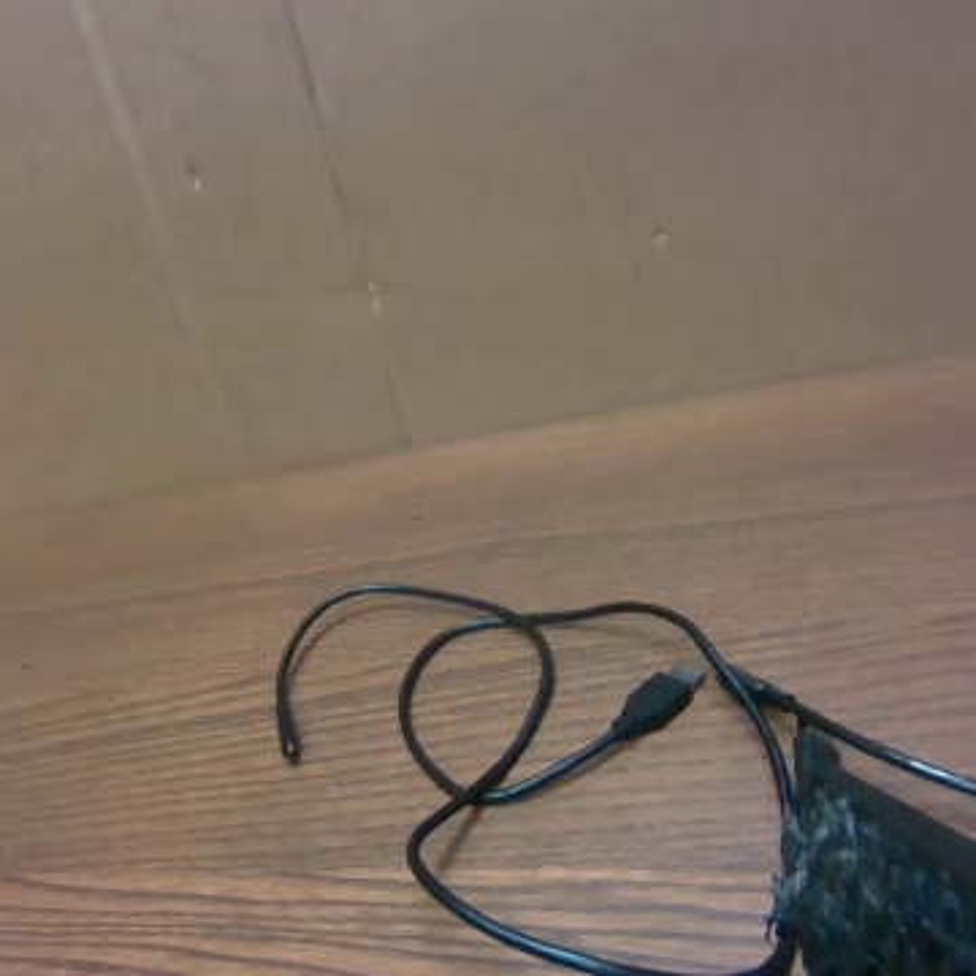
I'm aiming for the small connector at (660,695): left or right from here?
right

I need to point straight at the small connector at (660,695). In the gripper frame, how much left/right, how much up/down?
0.117 m right / 0.150 m down

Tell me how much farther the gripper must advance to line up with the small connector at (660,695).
0.211 m

